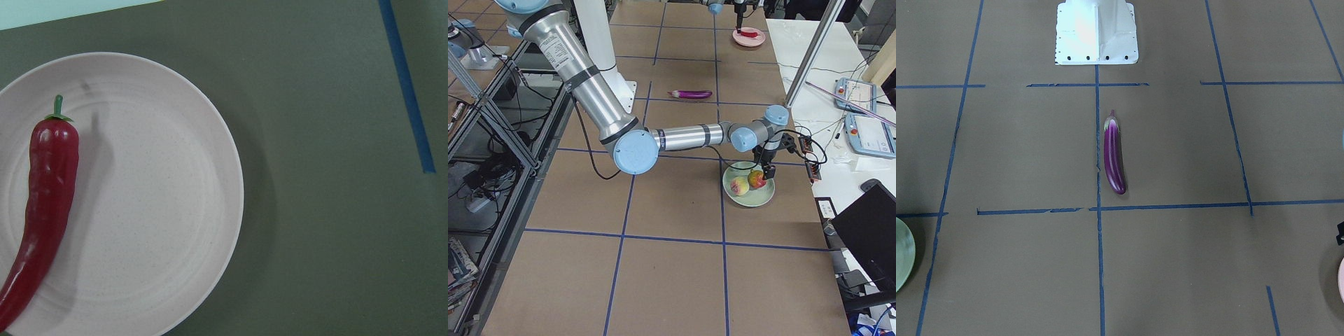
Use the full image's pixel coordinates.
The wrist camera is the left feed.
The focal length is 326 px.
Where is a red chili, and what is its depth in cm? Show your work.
Location: (46, 210)
Edge pixels: (24, 309), (62, 115)
Size in the image = sqrt((62 - 24)**2 + (309 - 115)**2) = 198 px
True size ~ 14.8 cm
Distance = focal length * true size / size in the image = 326 * 14.8 / 198 = 24.4 cm
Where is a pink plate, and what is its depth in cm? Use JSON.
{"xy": [162, 210], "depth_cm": 26.3}
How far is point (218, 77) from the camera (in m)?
0.285
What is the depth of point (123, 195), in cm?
26.6
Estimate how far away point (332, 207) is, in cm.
26.7
